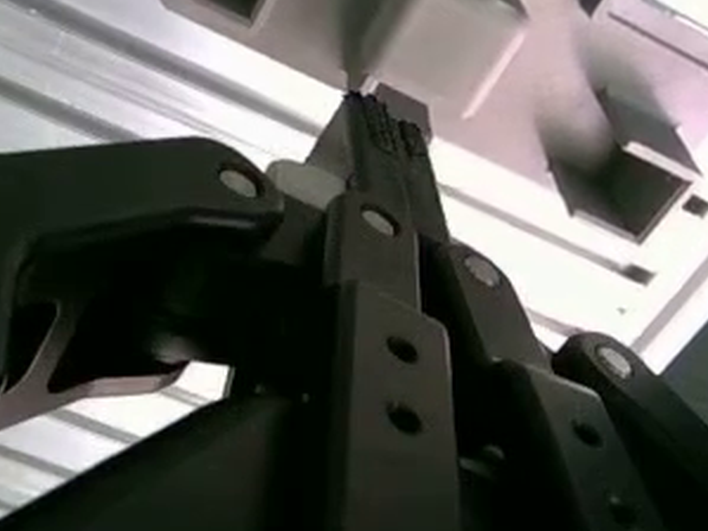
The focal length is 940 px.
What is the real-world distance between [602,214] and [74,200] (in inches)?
11.36

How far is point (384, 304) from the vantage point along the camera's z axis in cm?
10.1

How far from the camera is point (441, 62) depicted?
20.8 centimetres

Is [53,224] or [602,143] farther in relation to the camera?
[602,143]

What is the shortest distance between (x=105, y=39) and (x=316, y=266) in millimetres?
273

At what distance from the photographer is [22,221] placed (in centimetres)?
9.1

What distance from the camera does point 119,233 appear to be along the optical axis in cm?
9.8

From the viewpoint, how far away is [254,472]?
8.0cm

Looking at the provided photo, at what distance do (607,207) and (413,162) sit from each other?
231mm

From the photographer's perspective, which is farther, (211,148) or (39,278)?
(211,148)

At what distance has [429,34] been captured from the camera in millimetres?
205

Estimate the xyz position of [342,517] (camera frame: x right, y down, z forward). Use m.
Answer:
(-0.001, 0.019, 0.071)

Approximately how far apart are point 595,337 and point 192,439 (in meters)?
0.065

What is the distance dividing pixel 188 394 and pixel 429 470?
39.9cm

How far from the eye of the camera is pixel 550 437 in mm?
93

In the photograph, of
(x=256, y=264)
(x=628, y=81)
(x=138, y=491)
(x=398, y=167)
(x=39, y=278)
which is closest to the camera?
(x=138, y=491)

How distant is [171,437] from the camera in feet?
0.264

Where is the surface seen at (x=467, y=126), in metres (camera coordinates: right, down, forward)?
(0.045, -0.055, 0.374)

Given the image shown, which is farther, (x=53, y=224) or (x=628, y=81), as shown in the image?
(x=628, y=81)

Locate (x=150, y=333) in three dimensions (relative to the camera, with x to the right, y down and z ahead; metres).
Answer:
(-0.024, 0.008, 0.111)

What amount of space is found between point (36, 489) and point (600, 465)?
1.522 feet

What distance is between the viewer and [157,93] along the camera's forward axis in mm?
370

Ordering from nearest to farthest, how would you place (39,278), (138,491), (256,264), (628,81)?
(138,491) < (39,278) < (256,264) < (628,81)
